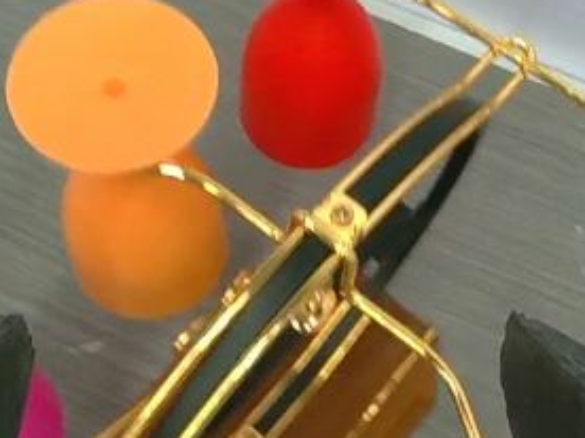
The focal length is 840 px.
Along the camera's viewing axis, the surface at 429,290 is 22in out.
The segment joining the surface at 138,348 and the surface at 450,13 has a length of 12in.
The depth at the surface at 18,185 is 23in.
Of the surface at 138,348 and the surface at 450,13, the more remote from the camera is the surface at 138,348.
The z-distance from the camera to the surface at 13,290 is 22in.
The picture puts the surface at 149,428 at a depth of 10in.
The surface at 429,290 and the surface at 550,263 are 3in apart.
